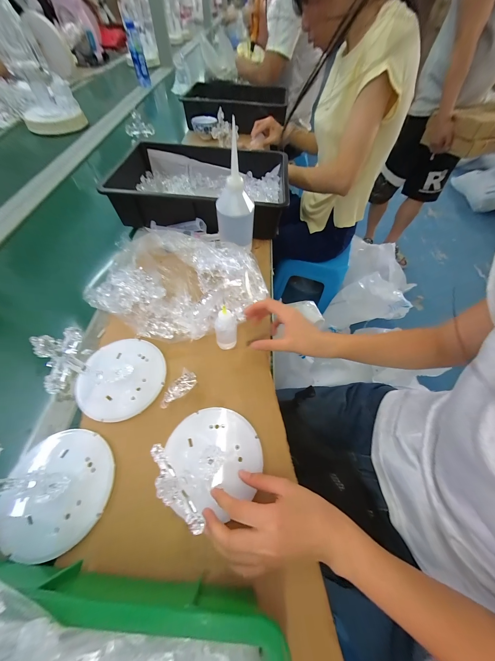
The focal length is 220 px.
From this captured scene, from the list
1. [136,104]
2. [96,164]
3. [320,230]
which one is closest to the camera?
[320,230]

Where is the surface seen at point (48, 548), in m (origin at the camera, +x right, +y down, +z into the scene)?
(-0.218, 0.239, 0.238)

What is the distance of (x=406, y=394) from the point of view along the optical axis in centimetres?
41.0

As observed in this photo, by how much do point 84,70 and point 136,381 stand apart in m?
2.395

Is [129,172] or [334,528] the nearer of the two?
[334,528]

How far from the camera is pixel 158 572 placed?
0.755 feet

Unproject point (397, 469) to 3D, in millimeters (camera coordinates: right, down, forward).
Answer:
(227, 210, 327)

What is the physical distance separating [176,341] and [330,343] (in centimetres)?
25.4

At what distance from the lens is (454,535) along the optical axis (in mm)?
269

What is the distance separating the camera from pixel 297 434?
1.462ft

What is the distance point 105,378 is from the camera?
1.090 feet

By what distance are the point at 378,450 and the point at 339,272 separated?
0.736m

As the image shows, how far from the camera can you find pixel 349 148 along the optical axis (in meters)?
0.579

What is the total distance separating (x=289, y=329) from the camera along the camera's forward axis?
32.7cm

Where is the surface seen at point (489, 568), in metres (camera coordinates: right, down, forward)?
(0.277, 0.272, 0.248)

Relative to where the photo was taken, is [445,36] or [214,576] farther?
[445,36]

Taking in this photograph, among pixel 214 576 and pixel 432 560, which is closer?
pixel 214 576

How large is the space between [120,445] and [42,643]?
15.9 centimetres

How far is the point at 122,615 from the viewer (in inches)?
6.46

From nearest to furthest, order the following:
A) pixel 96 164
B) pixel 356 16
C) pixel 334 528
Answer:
pixel 334 528 → pixel 356 16 → pixel 96 164

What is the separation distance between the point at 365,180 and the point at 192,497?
35.39 inches

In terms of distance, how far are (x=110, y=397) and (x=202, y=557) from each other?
23.3 cm

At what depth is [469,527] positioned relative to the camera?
258 mm
